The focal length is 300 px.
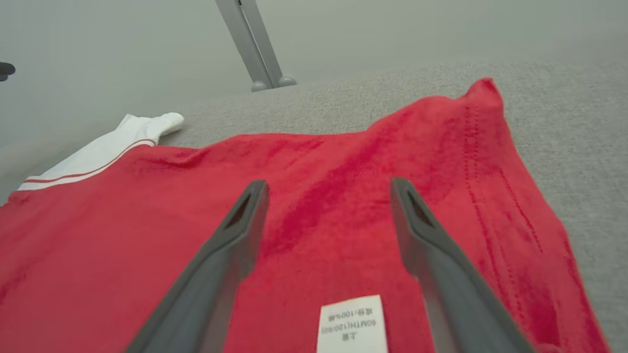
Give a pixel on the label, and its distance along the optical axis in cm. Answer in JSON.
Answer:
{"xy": [352, 337], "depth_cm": 11.8}

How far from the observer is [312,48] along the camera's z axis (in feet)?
2.028

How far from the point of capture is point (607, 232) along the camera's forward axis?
127 millimetres

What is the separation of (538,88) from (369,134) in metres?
0.138

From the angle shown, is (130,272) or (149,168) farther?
(149,168)

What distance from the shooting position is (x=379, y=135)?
175mm

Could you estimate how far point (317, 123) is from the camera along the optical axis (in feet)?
0.810

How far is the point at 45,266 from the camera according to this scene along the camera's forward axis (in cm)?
20.4

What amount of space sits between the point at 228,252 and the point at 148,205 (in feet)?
0.546

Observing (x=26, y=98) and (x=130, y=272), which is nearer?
(x=130, y=272)

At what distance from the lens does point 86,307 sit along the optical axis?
0.170 metres

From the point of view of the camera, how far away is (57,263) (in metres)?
0.202

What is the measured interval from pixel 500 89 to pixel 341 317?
201 mm

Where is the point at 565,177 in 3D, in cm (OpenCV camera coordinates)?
(12.9, 0.0, 15.2)

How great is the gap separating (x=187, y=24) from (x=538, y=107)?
0.646 metres

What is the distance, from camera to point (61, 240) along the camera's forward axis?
0.719 feet

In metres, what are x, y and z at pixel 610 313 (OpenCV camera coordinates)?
(0.109, 0.051, 0.107)

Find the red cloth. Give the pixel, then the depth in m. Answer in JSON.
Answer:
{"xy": [78, 238], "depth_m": 0.215}

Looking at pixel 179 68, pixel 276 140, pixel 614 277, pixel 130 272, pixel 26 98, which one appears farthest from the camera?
pixel 26 98
